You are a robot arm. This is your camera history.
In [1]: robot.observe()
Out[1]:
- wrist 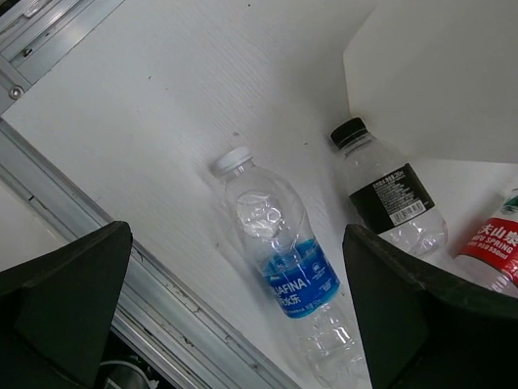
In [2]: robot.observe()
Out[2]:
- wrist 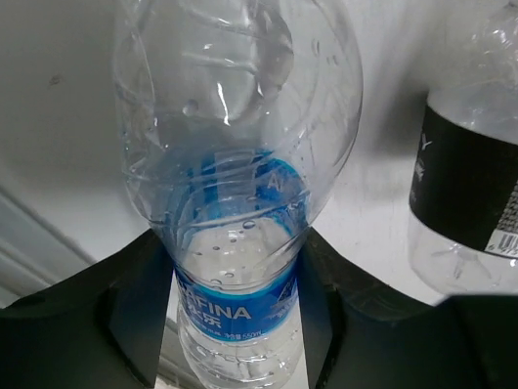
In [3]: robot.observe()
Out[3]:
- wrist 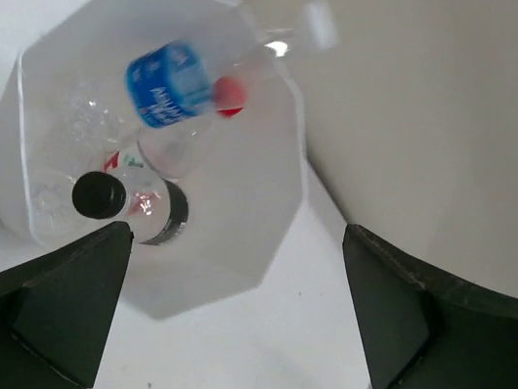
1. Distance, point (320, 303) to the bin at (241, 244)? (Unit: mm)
553
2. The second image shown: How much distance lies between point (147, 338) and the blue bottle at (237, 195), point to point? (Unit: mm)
48
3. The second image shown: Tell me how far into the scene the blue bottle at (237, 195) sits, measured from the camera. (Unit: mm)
120
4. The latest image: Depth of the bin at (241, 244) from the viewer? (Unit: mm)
323
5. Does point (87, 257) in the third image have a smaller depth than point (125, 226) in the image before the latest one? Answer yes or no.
Yes
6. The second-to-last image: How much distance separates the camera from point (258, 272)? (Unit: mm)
125
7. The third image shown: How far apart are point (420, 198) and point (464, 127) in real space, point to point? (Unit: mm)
192
